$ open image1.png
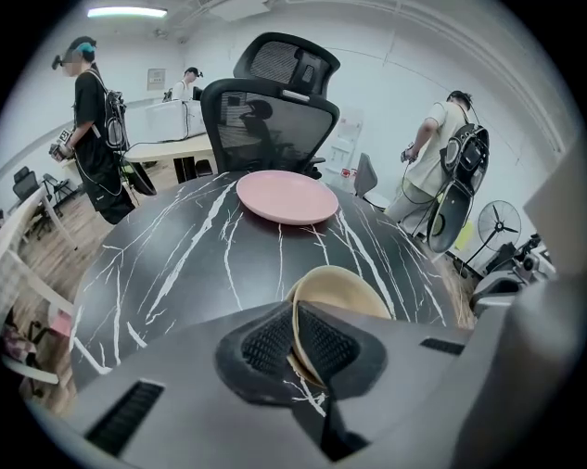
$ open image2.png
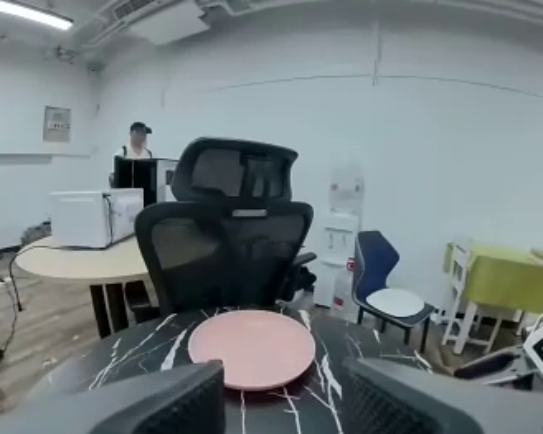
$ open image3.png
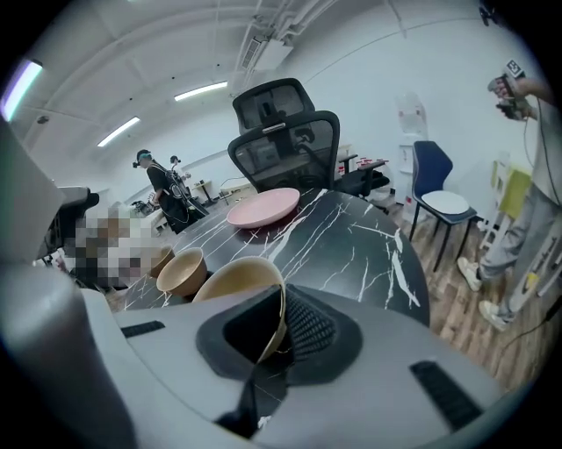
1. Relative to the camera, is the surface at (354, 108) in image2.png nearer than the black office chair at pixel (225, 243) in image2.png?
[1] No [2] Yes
1
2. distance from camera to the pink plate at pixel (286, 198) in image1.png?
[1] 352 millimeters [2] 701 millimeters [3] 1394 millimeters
1
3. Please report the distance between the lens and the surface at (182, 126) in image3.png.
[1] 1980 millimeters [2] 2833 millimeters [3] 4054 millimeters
2
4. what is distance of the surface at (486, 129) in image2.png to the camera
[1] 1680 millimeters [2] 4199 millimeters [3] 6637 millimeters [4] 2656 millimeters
1
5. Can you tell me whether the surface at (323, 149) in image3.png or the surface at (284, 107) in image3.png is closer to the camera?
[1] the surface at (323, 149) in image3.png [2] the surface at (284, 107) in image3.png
2
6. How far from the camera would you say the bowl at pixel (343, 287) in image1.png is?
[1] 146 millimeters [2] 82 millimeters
1
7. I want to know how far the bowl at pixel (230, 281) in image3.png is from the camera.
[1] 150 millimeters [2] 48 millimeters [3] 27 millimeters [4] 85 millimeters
1
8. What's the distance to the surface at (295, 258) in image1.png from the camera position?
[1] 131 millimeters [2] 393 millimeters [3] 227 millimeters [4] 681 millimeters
3
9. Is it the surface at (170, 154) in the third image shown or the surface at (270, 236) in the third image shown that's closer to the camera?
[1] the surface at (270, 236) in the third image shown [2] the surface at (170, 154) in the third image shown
1
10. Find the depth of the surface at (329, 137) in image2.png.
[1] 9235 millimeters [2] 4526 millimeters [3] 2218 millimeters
3
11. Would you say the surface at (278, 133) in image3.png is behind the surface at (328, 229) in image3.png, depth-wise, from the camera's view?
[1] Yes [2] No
1
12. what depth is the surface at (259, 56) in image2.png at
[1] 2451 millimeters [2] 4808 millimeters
1
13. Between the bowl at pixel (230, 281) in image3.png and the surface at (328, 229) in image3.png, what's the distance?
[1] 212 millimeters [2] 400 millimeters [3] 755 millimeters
1
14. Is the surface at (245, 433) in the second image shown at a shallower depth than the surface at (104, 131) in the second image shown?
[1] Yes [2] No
1
